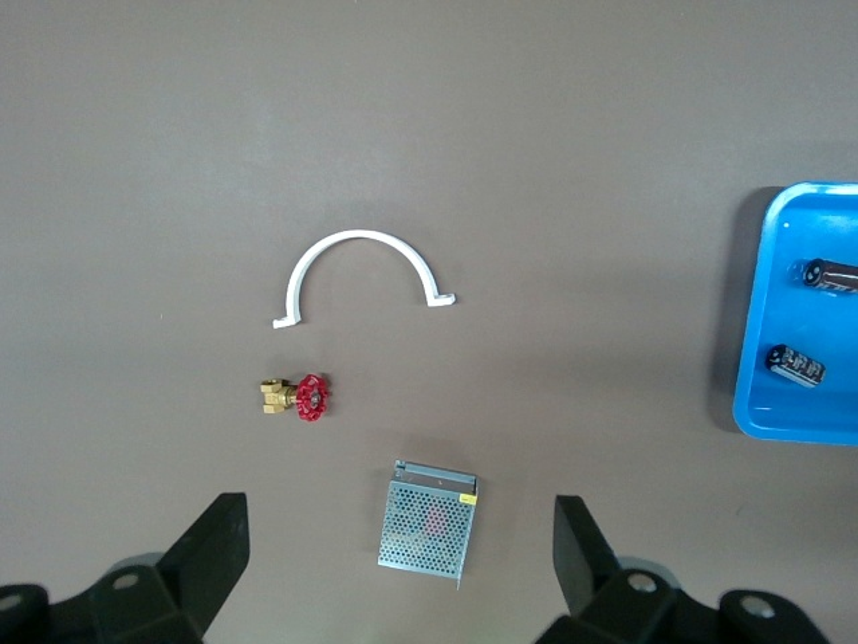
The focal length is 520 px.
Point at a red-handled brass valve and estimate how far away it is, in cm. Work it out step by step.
Location: (309, 395)
Edge pixels: (265, 403), (329, 395)
Span in pixels = √((329 - 265)² + (403 - 395)²) = 64 px
True span ≈ 7.3 cm
Distance = focal length × true span / span in pixels = 520 × 7.3 / 64 = 59.3 cm
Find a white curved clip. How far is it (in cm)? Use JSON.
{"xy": [292, 291], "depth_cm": 56.1}
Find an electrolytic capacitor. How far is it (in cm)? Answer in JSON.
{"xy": [784, 361], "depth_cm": 52.9}
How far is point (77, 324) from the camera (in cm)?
60.9
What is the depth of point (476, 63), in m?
0.520
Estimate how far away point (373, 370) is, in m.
0.594
